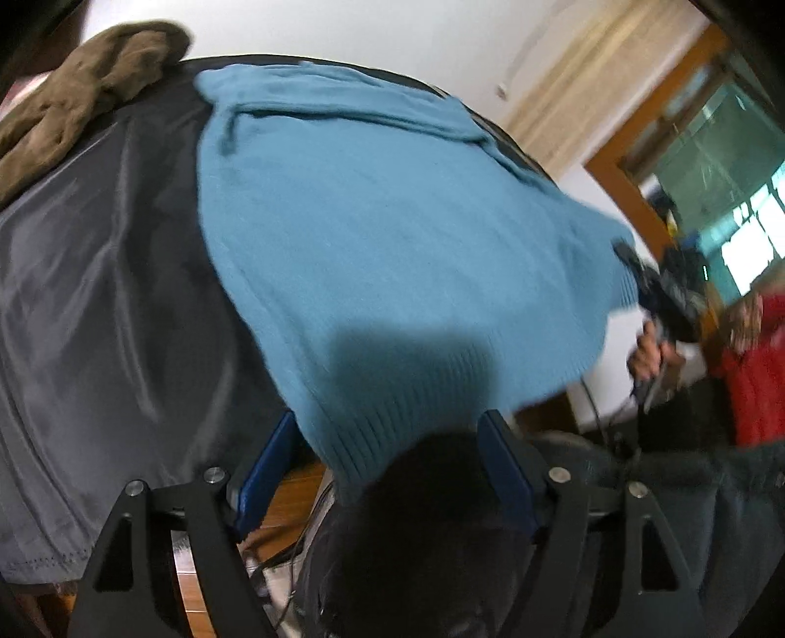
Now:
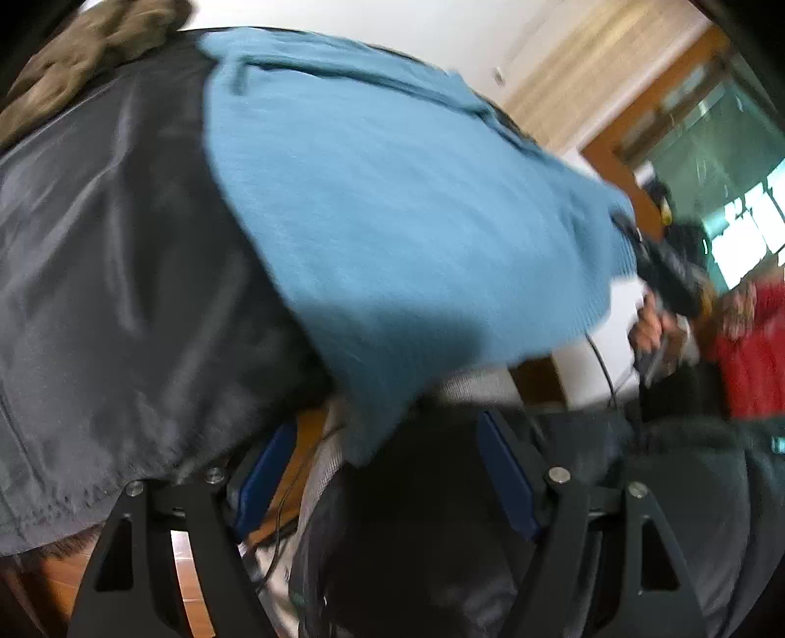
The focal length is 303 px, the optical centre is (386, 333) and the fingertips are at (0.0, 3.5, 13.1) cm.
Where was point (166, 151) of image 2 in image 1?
[163, 224]
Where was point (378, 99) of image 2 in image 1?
[371, 140]
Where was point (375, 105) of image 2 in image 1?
[367, 149]
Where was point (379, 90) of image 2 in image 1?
[373, 127]
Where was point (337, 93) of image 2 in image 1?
[329, 139]
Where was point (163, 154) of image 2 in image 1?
[161, 227]
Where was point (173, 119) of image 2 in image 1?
[169, 182]
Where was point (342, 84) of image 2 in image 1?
[334, 127]
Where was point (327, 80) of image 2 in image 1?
[319, 124]
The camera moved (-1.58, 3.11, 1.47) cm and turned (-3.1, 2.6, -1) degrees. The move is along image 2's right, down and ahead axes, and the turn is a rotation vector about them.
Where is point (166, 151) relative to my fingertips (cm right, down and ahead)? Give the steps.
In image 1: (163, 224)
Lens distortion: too large to triangulate
Depth ≈ 11.7 cm
Right of the camera ≈ -13.0 cm
Down from the camera ≈ -10.7 cm
From the fingertips = (right, down, depth) − fingertips = (-13.0, -10.7, 11.7) − (0.0, 3.5, 13.1) = (-13.0, -14.2, -1.4) cm
Between the fingers? no
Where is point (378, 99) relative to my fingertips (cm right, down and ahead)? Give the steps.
In image 1: (371, 140)
Lens distortion: too large to triangulate
Depth ≈ 19.0 cm
Right of the camera ≈ -0.7 cm
Down from the camera ≈ -18.9 cm
From the fingertips = (right, down, depth) − fingertips = (-0.7, -18.9, 19.0) − (0.0, 3.5, 13.1) = (-0.7, -22.4, 5.9) cm
Between the fingers? no
